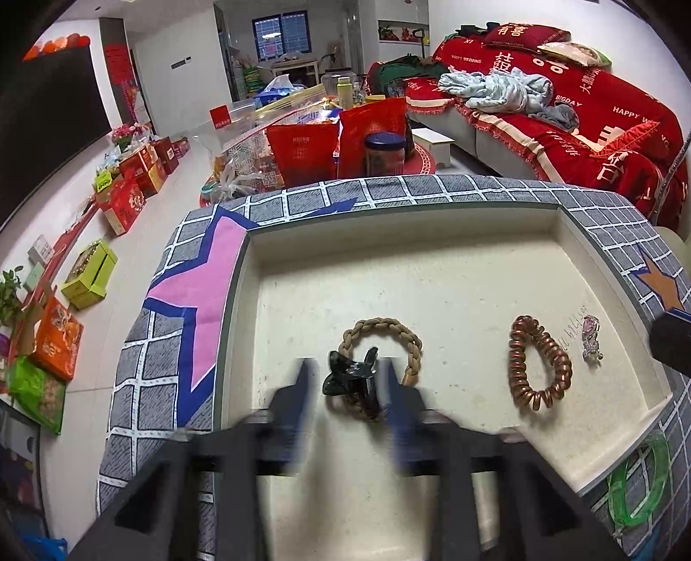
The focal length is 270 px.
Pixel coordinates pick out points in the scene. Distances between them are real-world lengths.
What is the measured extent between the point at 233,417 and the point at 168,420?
2.51 inches

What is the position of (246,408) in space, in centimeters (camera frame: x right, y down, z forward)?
(-5.5, 7.0, 13.0)

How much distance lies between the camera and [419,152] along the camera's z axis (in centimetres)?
82.2

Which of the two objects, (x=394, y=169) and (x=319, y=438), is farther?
(x=394, y=169)

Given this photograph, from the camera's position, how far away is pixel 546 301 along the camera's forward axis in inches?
6.45

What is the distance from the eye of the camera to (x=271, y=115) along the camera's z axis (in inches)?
29.77

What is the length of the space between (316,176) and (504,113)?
1138mm

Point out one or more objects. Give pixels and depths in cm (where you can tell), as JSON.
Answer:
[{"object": "copper spiral hair tie", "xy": [537, 364]}, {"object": "table stand red gift bags", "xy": [309, 155], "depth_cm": 53.8}, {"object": "jar", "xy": [384, 153], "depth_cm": 54.4}, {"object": "green bangle", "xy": [640, 483]}, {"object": "red-covered sofa", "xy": [585, 107]}, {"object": "tan braided band", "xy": [384, 326]}]

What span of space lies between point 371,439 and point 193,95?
15.670 ft

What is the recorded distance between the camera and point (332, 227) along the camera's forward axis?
19.5cm

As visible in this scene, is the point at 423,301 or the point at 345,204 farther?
the point at 345,204

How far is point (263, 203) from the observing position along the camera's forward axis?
0.281 metres

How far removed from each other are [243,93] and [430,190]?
5.626 meters

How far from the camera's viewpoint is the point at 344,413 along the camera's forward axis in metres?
0.130

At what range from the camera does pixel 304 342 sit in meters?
0.162

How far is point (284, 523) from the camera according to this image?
3.56 inches

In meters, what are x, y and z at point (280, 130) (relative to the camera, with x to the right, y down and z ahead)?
(-0.143, -0.332, 0.515)
